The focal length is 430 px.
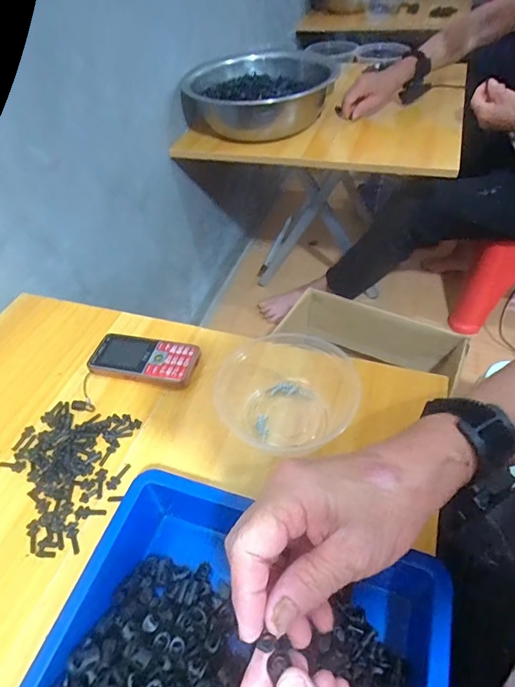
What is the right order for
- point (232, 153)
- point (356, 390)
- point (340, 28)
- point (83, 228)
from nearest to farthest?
point (356, 390), point (83, 228), point (232, 153), point (340, 28)

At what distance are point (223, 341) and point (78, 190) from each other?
1.389 feet

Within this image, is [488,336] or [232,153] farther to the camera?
[488,336]

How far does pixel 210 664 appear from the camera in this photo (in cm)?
29.2

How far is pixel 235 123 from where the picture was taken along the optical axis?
0.923m

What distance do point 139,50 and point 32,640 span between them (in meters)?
1.182

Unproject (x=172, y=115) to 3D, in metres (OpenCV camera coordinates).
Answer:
(-0.192, -0.517, 0.973)

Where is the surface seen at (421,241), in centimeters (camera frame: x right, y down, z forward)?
(41.8, -26.1, 109.4)

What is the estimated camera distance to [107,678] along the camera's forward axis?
28.2 cm

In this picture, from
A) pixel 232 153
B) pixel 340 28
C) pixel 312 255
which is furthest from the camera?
pixel 340 28

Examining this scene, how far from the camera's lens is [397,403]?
0.463 metres

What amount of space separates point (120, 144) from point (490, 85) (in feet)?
2.351

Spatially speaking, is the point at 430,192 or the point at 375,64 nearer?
the point at 430,192

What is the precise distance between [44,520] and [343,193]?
133.1 centimetres

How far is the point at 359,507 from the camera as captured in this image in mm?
228

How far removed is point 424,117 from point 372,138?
0.128 meters

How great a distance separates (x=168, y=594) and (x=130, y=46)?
1.160 m

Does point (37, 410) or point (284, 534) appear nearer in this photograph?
point (284, 534)

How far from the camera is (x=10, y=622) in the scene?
34.9 centimetres

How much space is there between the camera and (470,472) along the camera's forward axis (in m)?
0.253

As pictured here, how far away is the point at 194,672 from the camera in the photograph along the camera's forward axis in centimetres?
28.8

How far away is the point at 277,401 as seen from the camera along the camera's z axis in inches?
18.46

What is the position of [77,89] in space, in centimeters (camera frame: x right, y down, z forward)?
(-29.7, -41.8, 70.7)
